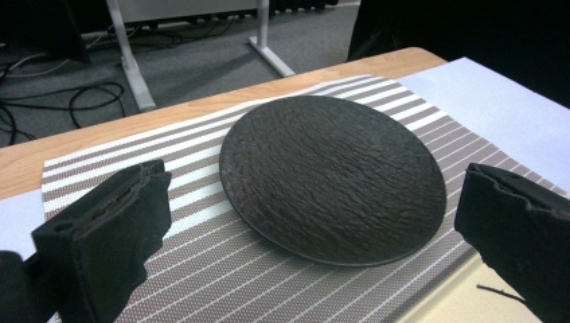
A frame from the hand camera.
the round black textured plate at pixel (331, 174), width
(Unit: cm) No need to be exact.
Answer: 20
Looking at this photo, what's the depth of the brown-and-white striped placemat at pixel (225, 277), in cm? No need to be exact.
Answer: 21
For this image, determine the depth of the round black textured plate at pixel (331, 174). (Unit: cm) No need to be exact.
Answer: 28
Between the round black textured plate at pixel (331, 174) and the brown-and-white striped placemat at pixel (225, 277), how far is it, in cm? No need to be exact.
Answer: 13
